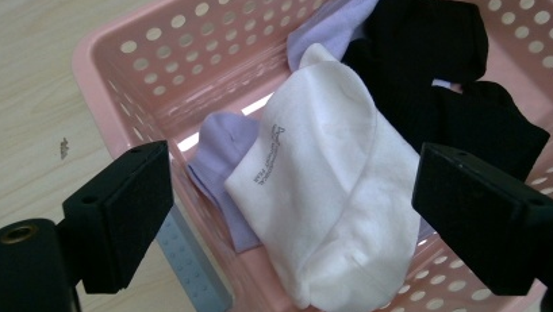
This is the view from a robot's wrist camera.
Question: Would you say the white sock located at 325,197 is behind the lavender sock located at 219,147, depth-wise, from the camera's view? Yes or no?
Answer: No

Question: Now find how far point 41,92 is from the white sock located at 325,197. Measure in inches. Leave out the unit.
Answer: 9

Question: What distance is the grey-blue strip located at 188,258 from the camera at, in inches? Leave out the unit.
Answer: 5

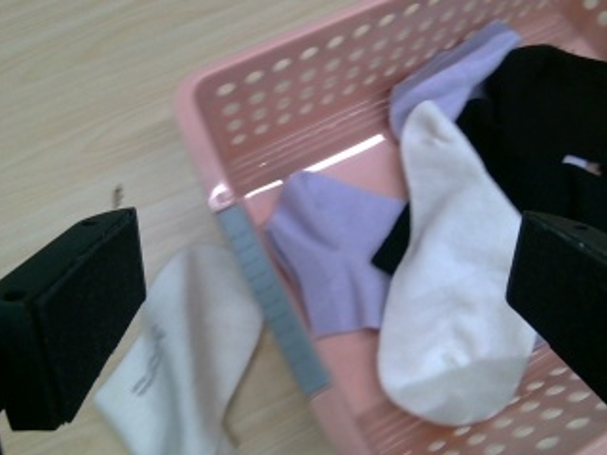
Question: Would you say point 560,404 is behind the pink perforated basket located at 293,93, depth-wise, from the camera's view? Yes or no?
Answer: No

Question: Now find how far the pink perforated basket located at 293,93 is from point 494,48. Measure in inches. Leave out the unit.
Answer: 5

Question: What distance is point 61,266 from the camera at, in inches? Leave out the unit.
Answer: 3

